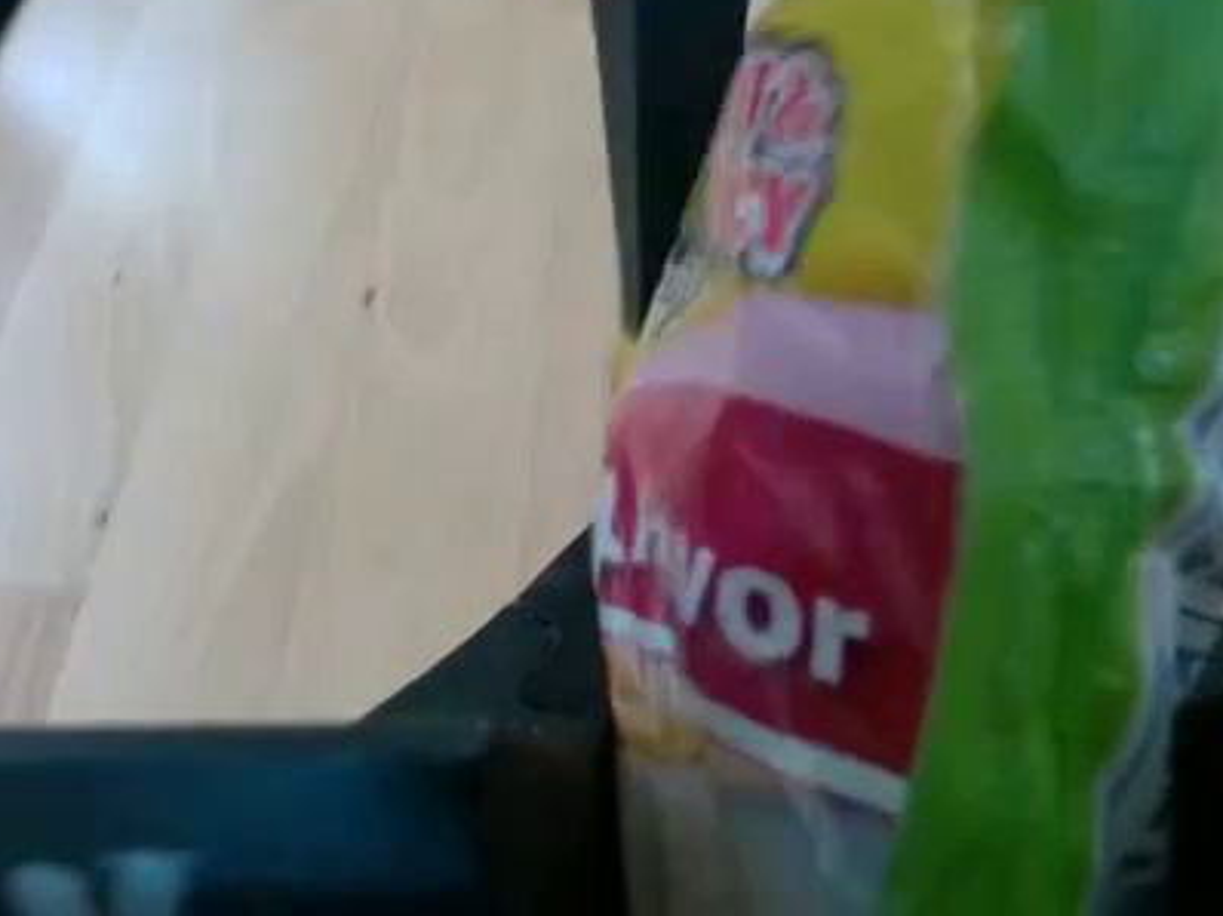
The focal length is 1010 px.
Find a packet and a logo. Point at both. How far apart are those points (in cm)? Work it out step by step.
Packet: at (963, 391), depth ≈ 5.8 cm
Logo: at (769, 176), depth ≈ 6.6 cm
Gap across the image ≈ 1.7 cm
Depth gap = 6.6 − 5.8 = 0.8 cm
Total distance = √(gap across the image² + depth gap²) = √(1.7² + 0.8²) = 1.9 cm
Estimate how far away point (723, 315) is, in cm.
6.7
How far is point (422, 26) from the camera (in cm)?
28.9
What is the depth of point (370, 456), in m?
0.22
